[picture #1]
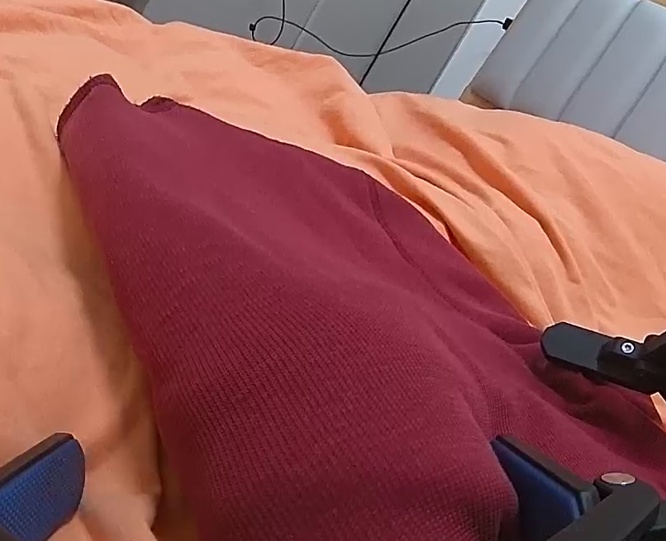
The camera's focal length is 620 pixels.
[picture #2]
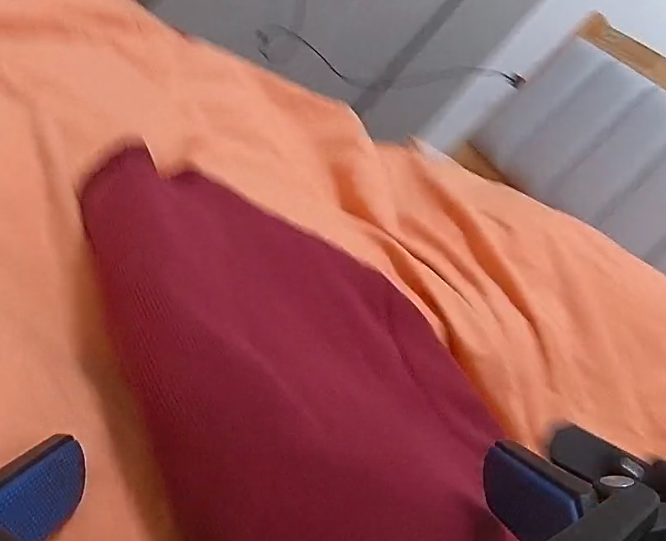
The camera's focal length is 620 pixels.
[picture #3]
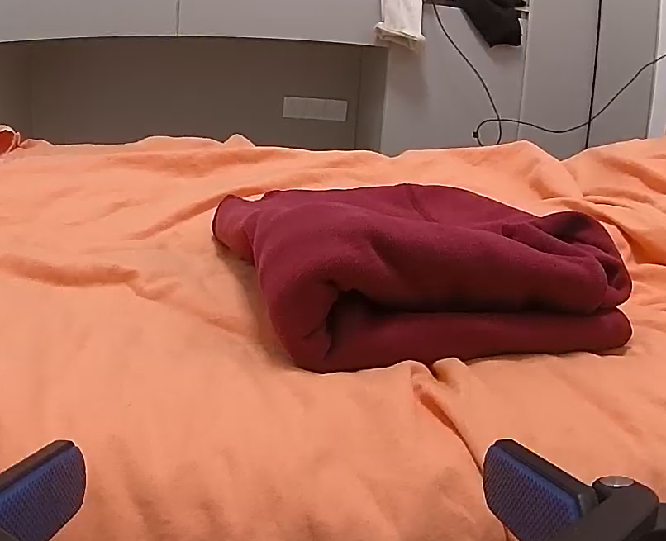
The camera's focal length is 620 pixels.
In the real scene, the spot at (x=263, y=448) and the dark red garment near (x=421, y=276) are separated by 0.121 m, point to point.
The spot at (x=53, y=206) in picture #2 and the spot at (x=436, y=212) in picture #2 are 0.456 m apart.
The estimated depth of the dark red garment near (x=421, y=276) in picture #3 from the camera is 0.292 m.
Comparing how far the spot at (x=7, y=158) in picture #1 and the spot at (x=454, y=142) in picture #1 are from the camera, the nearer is the spot at (x=7, y=158) in picture #1.
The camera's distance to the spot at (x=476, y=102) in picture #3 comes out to 1.973 m.
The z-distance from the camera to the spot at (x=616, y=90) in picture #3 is 2.011 m.
